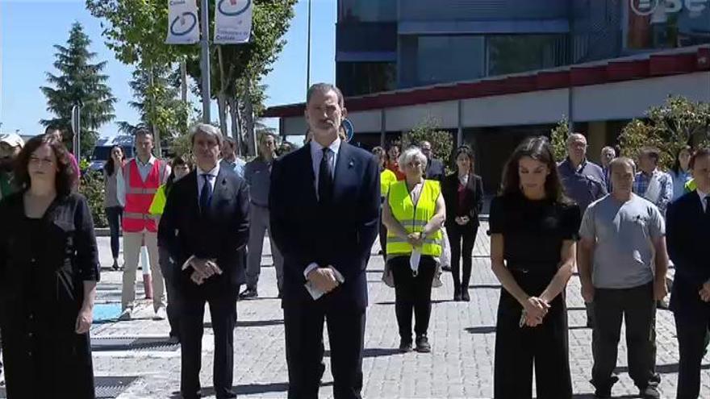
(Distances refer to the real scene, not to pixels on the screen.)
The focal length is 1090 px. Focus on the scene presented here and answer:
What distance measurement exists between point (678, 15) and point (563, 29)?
454 inches

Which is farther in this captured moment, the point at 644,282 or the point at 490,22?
the point at 490,22

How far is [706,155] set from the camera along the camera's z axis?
25.8ft

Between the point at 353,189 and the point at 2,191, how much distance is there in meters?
4.64

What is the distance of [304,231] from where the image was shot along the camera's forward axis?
20.9ft

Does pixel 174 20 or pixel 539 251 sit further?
pixel 174 20

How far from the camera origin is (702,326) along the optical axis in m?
7.55

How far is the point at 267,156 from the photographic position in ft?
44.3

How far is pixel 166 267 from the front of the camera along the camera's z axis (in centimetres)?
959

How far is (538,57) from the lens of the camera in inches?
2138

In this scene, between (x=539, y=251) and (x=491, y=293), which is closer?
(x=539, y=251)

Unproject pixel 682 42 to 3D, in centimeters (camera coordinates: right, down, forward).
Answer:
(1232, -593, 4103)

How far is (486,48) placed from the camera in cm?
5300

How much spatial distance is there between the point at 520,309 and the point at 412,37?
4811 centimetres

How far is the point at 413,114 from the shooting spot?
152ft

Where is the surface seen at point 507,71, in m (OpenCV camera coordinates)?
(7.46, -6.29, 53.44)

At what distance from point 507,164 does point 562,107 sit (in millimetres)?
28713

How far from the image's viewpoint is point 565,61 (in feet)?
173

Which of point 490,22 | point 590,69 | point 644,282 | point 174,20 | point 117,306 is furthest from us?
point 490,22

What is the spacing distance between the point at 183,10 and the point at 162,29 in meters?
10.1

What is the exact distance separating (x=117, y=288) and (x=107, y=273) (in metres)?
2.11

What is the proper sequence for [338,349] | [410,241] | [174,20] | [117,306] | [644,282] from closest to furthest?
1. [338,349]
2. [644,282]
3. [410,241]
4. [117,306]
5. [174,20]

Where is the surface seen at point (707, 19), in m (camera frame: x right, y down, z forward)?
(13.44, -6.86, 41.56)
